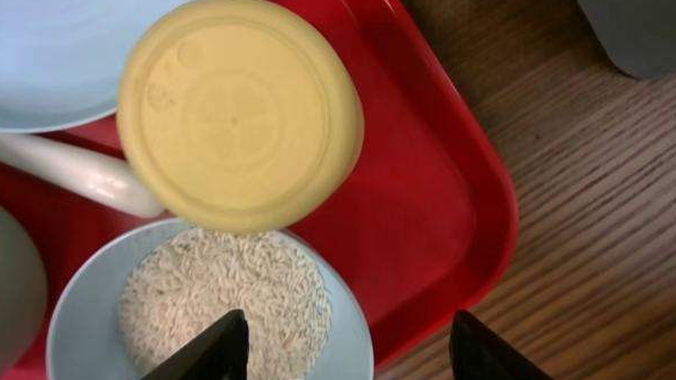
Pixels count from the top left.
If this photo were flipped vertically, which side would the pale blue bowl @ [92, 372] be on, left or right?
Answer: left
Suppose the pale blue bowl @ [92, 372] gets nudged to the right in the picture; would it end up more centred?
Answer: yes
